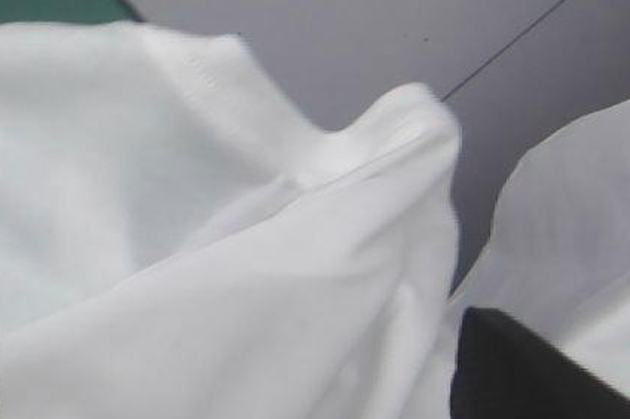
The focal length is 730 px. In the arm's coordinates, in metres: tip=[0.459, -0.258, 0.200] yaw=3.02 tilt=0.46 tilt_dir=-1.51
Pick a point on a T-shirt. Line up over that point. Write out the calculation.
T-shirt: pixel (186, 286)
Going straight down, the gripper lands at: (251, 290)
Gap right in the image: about -0.022 m
Gap up in the image: about 0.001 m
Image right, in the arm's axes = (cos(yaw), sin(yaw)) = (cos(3.02), sin(3.02)) = (-0.993, 0.121)
Image up, in the arm's axes = (-sin(yaw), cos(yaw)) = (-0.121, -0.993)
Move = gap right * image right + gap up * image up = -0.022 * (-0.993, 0.121) + 0.001 * (-0.121, -0.993) = (0.022, -0.004) m
New position = tip + move = (0.459, -0.258) + (0.022, -0.004) = (0.481, -0.262) m
Distance to move = sqrt(0.022^2 + (-0.004)^2) = 0.022 m
Already lined up (within 0.02 m)? 0.022 >= 0.02, so no
